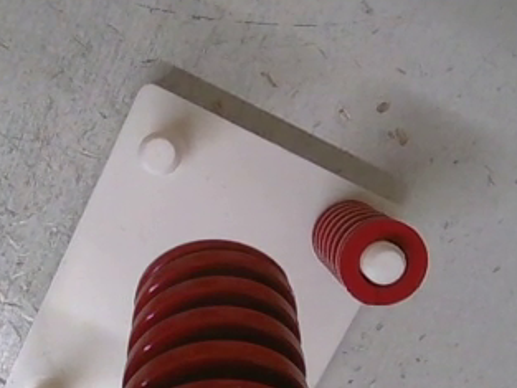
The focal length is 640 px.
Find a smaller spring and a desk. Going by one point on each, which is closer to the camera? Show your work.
Smaller spring: pixel (369, 255), depth ≈ 20.8 cm
Desk: pixel (499, 42), depth ≈ 26.3 cm
Depths: 20.8 < 26.3
Answer: smaller spring
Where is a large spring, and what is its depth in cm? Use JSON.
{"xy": [212, 378], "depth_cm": 9.2}
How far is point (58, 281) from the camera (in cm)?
27.4
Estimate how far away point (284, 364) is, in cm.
9.5
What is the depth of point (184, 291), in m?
0.105
